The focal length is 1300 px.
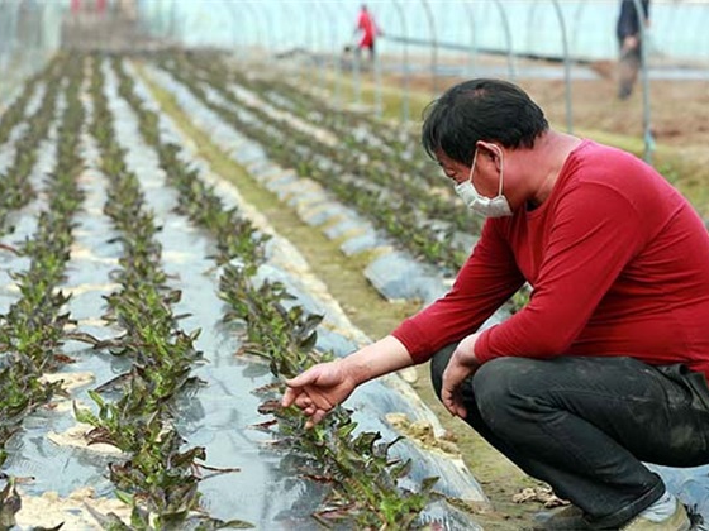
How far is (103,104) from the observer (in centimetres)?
1778

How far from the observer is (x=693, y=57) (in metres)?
26.6

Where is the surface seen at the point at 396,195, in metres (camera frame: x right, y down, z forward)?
(0.32, -0.53, 9.86)

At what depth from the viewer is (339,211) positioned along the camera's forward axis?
370 inches

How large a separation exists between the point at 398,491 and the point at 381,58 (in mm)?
26051

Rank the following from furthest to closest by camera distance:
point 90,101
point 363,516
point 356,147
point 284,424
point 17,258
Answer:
point 90,101, point 356,147, point 17,258, point 284,424, point 363,516

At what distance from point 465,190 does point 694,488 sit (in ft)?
3.71

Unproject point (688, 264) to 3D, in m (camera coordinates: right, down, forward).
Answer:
(0.83, 0.00, 3.24)

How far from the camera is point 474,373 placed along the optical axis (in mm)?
3417

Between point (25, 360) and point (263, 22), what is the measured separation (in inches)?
1344

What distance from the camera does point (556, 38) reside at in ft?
107

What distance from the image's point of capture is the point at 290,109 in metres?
18.0

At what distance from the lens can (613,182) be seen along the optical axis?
3.12m

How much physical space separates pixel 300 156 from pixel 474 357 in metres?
8.82

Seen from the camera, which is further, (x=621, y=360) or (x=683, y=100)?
(x=683, y=100)

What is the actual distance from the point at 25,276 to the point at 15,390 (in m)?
1.99

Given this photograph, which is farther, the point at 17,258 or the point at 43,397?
the point at 17,258

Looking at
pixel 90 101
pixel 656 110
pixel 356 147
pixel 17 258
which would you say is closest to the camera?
pixel 17 258

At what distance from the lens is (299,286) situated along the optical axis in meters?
6.77

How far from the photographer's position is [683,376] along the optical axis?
330 cm

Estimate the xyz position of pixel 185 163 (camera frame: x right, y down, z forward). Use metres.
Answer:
(-1.45, -0.87, 11.18)

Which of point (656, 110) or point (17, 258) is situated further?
point (656, 110)

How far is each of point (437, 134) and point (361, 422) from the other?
127cm
